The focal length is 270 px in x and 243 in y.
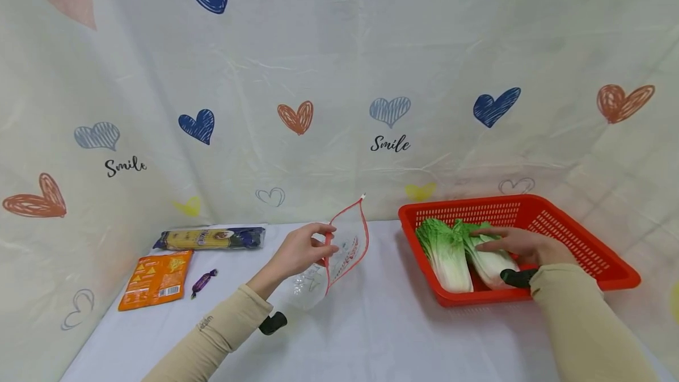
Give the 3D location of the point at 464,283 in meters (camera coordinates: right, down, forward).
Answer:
(0.228, 0.189, 0.504)

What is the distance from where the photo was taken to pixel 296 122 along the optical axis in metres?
0.56

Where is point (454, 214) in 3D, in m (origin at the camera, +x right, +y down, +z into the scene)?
(0.253, 0.059, 0.605)

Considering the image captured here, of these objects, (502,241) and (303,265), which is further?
(502,241)

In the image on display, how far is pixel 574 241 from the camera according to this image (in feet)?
1.86

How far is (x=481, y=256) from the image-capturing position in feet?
1.81

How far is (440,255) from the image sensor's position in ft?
1.82

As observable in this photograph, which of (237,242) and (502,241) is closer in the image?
(502,241)

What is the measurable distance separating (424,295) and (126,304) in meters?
0.64

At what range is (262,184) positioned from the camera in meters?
0.68

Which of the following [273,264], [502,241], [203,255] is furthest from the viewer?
[203,255]

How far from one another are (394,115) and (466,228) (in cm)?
33.6

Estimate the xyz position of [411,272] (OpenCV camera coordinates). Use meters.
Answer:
(0.160, 0.203, 0.608)

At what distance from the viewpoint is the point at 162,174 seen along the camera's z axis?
60.8cm

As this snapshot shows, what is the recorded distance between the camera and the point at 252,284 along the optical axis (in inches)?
14.83

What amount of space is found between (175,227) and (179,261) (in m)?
0.14

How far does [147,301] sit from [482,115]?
0.83m

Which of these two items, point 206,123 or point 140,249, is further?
point 140,249

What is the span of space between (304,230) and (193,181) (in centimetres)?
38.2

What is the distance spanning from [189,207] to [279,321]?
0.44 m

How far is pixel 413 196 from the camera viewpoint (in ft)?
2.33

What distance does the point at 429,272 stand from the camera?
0.49 meters

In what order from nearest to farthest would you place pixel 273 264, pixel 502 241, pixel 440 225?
pixel 273 264 → pixel 502 241 → pixel 440 225
